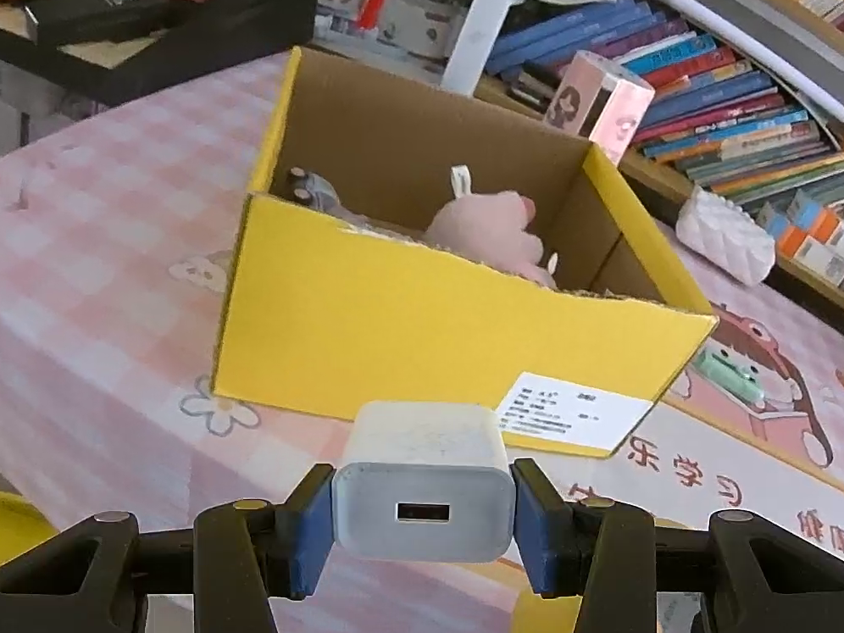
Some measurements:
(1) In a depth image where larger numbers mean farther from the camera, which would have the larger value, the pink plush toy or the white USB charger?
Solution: the pink plush toy
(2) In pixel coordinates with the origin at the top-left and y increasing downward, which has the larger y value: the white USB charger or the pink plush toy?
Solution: the white USB charger
